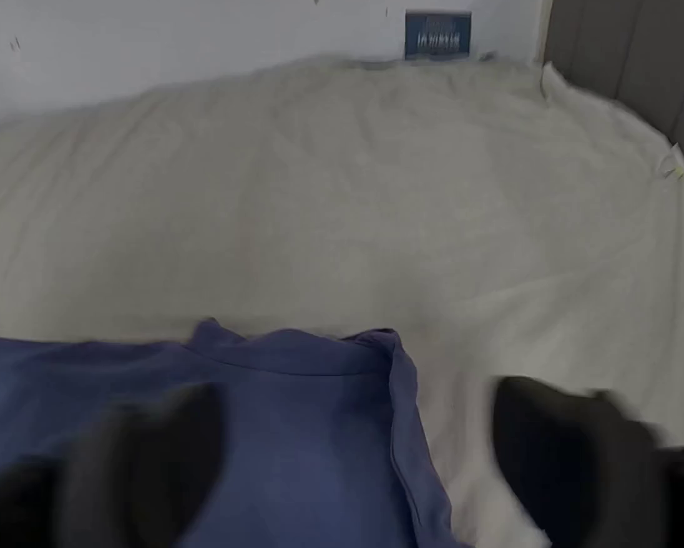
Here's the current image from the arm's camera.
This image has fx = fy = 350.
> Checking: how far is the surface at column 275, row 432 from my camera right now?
Roughly 21.0 centimeters.
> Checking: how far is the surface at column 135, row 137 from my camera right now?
Roughly 53.7 centimeters.
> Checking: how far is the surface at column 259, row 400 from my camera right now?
Roughly 22.3 centimeters.
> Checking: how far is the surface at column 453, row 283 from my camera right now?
Roughly 28.6 centimeters.
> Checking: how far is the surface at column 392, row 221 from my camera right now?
Roughly 34.1 centimeters.
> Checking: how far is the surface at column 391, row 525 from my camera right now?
Roughly 17.2 centimeters.
